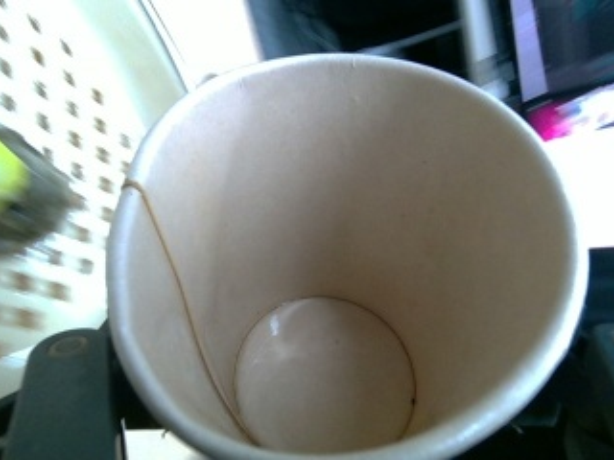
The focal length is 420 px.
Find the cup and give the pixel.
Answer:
(342, 250)

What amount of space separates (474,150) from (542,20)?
1.833 meters

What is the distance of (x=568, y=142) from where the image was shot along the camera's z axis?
65.60 inches

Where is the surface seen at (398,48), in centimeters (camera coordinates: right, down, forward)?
(39.0, -78.0, 180.7)

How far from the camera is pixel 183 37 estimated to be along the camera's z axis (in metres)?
0.330

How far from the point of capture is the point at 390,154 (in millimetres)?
104

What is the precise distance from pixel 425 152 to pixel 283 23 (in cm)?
185.6

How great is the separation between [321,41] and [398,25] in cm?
36.2

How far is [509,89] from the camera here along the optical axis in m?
1.685

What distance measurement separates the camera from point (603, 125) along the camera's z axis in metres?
1.595

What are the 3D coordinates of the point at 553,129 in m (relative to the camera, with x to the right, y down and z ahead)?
(0.966, -0.396, 1.674)

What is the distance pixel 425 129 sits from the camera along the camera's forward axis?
96mm

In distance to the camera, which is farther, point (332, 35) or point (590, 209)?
point (332, 35)

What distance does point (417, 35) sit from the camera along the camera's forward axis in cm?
173.8

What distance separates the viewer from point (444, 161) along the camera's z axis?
0.096m

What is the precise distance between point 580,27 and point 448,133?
1.837 m

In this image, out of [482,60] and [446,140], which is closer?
[446,140]

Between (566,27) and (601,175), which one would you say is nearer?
(566,27)
